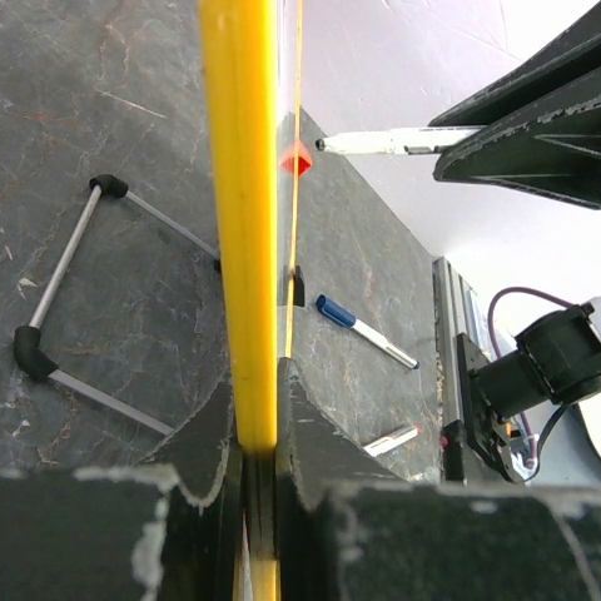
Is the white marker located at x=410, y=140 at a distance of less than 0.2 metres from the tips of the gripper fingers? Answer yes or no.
Yes
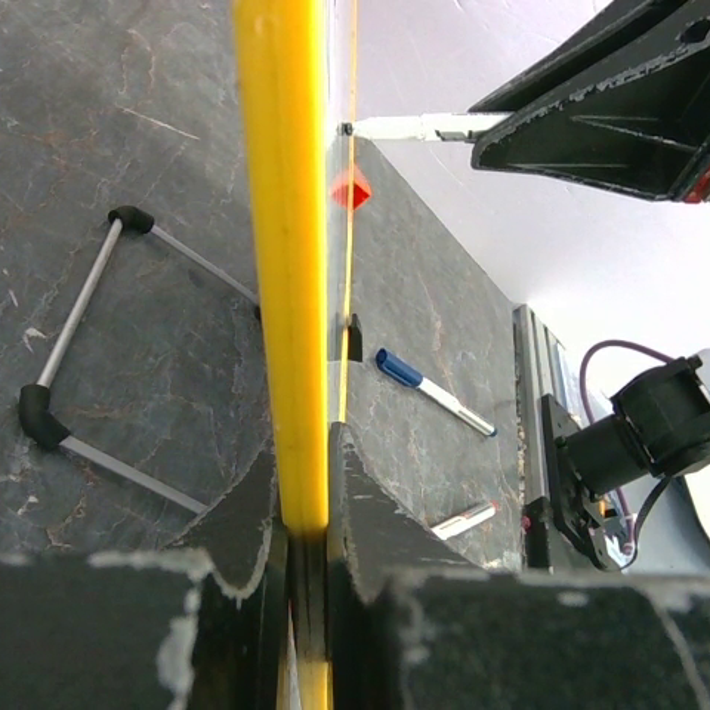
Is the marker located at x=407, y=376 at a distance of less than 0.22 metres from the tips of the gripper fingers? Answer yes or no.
No
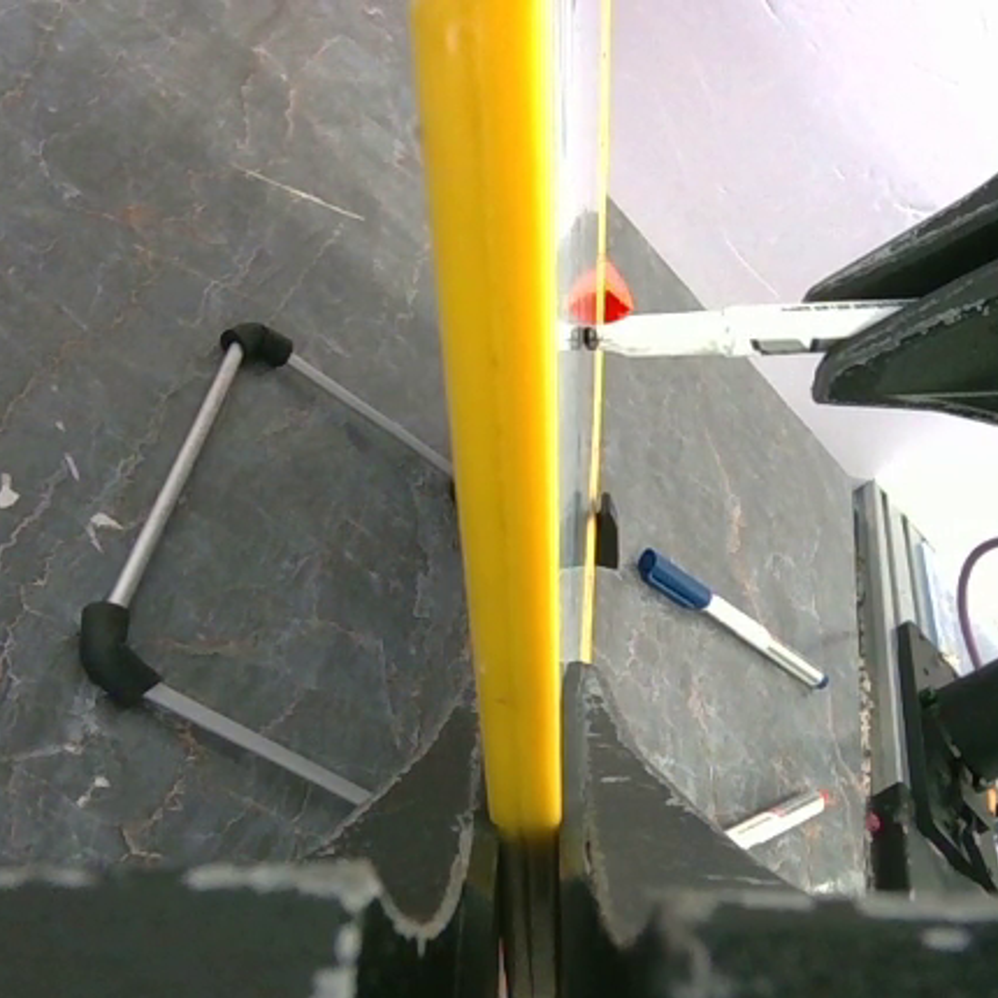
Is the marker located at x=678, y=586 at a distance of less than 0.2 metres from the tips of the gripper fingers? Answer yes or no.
No
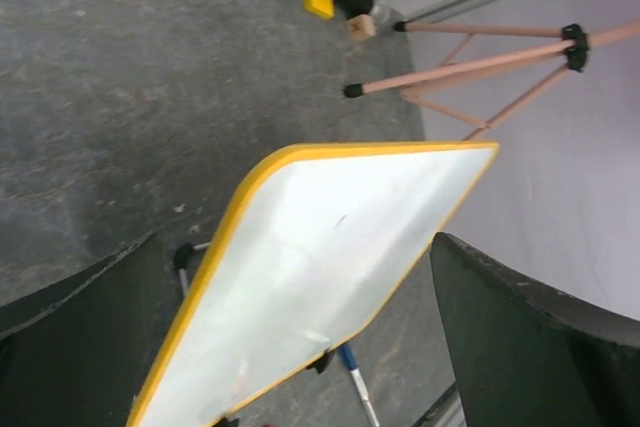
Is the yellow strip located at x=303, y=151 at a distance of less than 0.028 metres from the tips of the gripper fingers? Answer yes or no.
No
